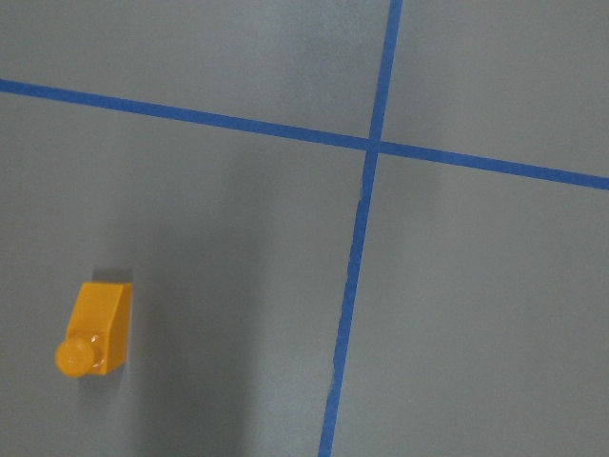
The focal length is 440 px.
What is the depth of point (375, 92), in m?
0.361
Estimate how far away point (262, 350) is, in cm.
35.1
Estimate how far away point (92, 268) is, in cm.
35.0
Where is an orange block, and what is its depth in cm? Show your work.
Pixel: (93, 347)
Endpoints: (89, 373), (97, 283)
Apparent span = sqrt((97 - 89)**2 + (373 - 283)**2) = 90 px
Physical span ~ 6.6 cm
Distance = focal length * physical span / apparent span = 440 * 6.6 / 90 = 32.3 cm
